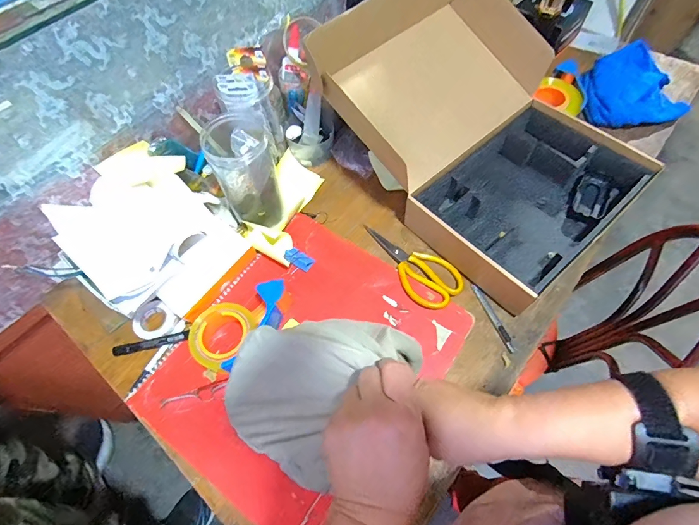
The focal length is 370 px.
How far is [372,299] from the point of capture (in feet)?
2.002

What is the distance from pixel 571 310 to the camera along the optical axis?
1.335 meters

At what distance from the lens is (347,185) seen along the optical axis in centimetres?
74.1

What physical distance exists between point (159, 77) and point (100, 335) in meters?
0.432

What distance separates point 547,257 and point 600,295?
34.56 inches

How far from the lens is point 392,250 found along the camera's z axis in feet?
2.152

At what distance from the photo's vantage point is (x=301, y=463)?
12.59 inches

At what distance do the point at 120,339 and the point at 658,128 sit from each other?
3.551ft

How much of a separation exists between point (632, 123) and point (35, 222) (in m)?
1.092

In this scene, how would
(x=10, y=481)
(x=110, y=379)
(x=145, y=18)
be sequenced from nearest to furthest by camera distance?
(x=145, y=18) → (x=110, y=379) → (x=10, y=481)

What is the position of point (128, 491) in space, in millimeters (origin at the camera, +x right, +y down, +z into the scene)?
(-659, 681, 1089)

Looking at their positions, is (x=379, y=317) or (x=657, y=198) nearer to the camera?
(x=379, y=317)

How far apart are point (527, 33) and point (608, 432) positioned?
0.681m

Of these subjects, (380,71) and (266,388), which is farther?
(380,71)

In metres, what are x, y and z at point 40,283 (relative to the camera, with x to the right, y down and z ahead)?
(-0.522, 0.035, 0.616)

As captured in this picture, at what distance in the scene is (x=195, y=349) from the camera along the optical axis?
0.528 m

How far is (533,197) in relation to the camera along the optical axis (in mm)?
678

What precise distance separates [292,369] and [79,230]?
484 mm

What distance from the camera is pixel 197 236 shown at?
0.558 metres

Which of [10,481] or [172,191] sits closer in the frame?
[172,191]

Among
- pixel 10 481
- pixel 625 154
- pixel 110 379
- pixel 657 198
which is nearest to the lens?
pixel 110 379

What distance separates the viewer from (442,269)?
63.8 cm

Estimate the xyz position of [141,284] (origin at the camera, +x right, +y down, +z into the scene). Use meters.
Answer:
(-0.299, 0.031, 0.526)
